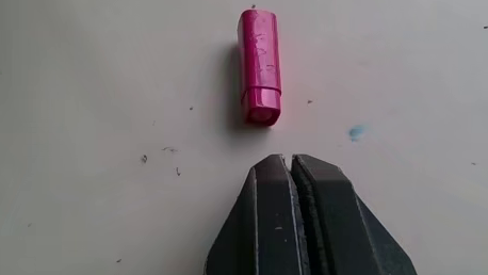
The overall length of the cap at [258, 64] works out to 1.3 inches.
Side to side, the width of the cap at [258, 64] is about 0.4 inches.
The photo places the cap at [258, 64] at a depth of 4.3 inches.
